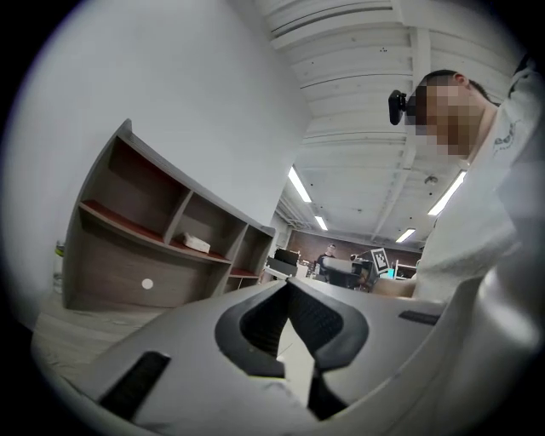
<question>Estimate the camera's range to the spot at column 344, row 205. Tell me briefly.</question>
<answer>Looking through the camera, the spot at column 344, row 205 is about 127.5 inches away.</answer>
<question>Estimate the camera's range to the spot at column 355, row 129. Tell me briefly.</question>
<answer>Looking through the camera, the spot at column 355, row 129 is about 52.6 inches away.</answer>
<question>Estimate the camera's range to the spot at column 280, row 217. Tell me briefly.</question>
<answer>Looking through the camera, the spot at column 280, row 217 is about 192.0 inches away.</answer>
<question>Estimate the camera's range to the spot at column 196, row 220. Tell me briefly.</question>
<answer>Looking through the camera, the spot at column 196, row 220 is about 21.4 inches away.</answer>
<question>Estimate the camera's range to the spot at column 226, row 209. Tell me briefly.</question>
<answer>Looking through the camera, the spot at column 226, row 209 is about 21.0 inches away.</answer>
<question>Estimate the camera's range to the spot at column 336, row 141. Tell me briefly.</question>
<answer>Looking through the camera, the spot at column 336, row 141 is about 65.3 inches away.</answer>
